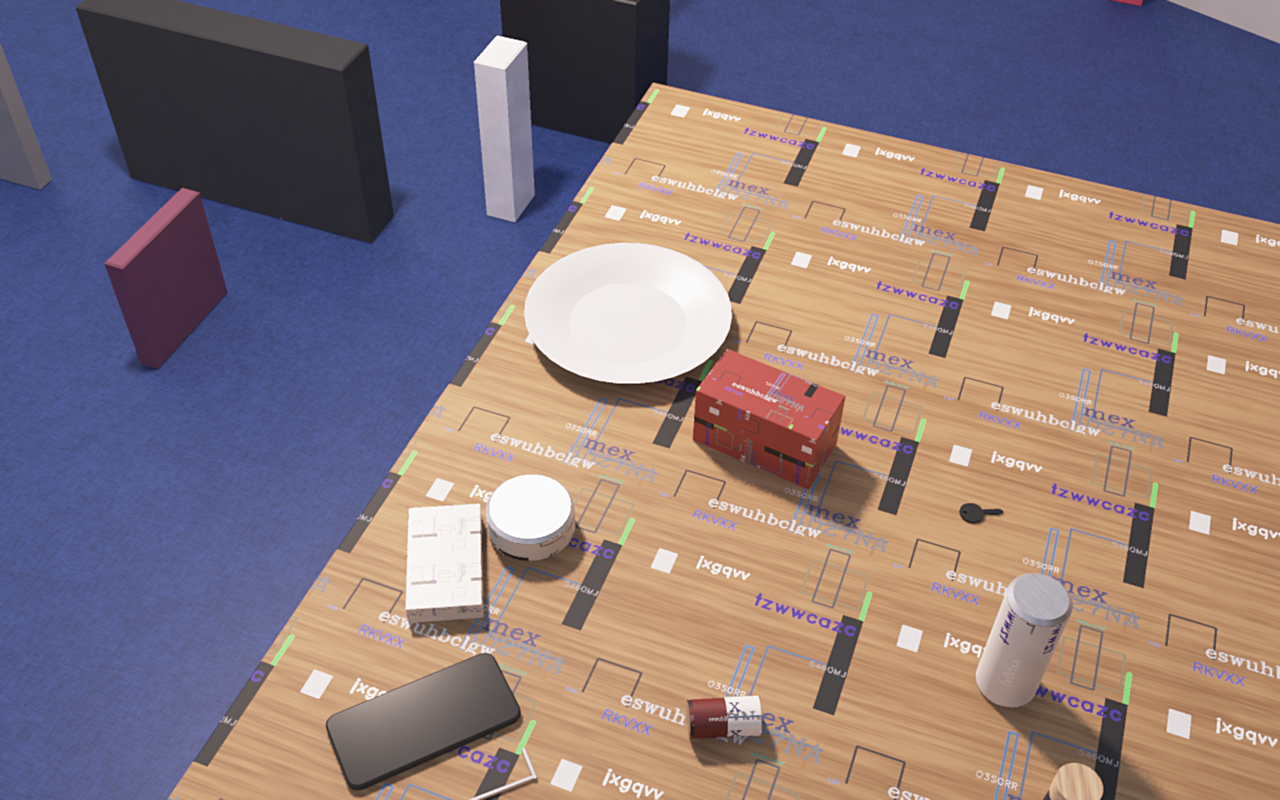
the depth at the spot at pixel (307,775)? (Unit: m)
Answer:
Roughly 1.1 m
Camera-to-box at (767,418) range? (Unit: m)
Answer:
Roughly 1.3 m
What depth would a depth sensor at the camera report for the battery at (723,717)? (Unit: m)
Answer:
Roughly 1.1 m
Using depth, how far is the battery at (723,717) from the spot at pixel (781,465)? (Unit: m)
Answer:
Roughly 0.3 m
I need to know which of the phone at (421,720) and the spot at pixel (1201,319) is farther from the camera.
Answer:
The spot at pixel (1201,319)
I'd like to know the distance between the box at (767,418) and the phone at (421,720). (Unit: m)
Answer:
Roughly 0.4 m
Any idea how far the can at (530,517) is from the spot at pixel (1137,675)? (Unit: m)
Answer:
Roughly 0.6 m
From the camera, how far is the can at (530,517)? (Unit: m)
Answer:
Roughly 1.2 m
